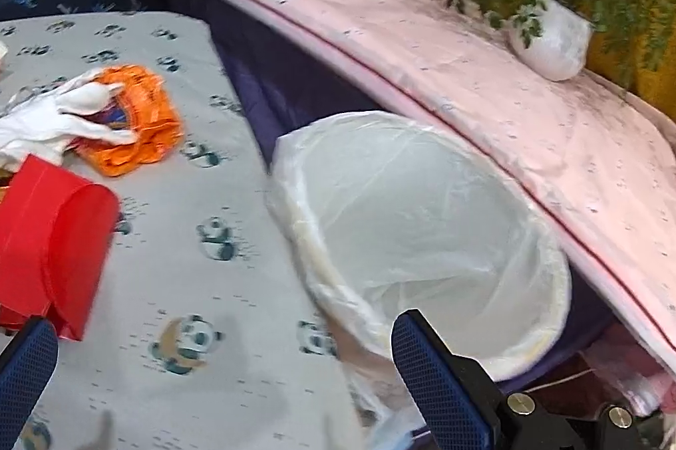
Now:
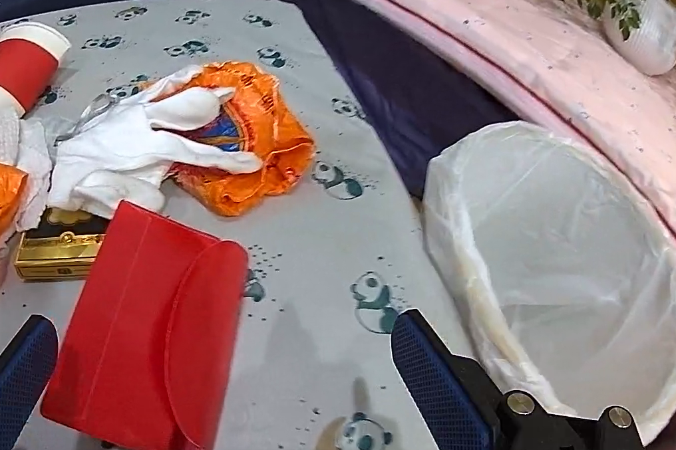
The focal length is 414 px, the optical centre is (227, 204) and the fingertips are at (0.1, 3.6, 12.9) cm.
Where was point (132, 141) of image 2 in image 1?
[44, 120]
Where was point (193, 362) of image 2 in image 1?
[71, 273]
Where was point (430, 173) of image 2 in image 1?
[277, 147]
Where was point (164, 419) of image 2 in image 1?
[48, 309]
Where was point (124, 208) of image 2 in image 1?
[29, 158]
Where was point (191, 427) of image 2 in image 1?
[67, 318]
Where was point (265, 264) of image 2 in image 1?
[134, 210]
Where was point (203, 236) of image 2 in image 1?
[81, 180]
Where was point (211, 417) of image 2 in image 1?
[83, 312]
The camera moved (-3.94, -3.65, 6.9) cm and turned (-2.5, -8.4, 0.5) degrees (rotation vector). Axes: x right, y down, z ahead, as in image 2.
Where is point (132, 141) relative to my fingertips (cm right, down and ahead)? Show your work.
Same point in image 1: (44, 120)
Lens distortion: too large to triangulate
Depth ≈ 20.9 cm
Right of the camera ≈ -4.9 cm
Down from the camera ≈ -3.3 cm
From the fingertips = (right, down, depth) − fingertips = (-4.9, -3.3, 20.9) − (0.1, 3.6, 12.9) = (-5.0, -6.9, 8.0) cm
Would the fingertips close on that exact spot? no
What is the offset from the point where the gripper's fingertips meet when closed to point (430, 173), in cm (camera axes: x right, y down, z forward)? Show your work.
Same point in image 1: (277, 147)
Lens distortion: too large to triangulate
Depth ≈ 22.3 cm
Right of the camera ≈ 12.0 cm
Down from the camera ≈ -1.9 cm
From the fingertips = (right, down, depth) − fingertips = (12.0, -1.9, 22.3) − (0.1, 3.6, 12.9) = (11.9, -5.5, 9.4) cm
Would the fingertips close on that exact spot? no
